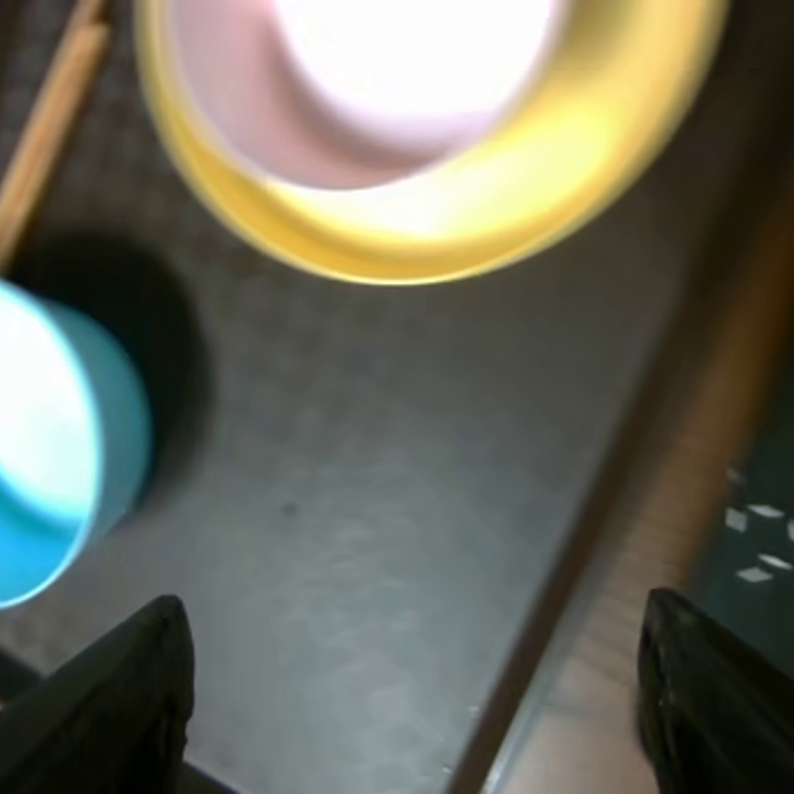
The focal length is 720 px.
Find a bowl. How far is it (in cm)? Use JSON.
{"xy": [347, 89], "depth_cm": 24.6}
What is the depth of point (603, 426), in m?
0.235
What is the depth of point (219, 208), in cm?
24.8
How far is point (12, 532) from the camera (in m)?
0.291
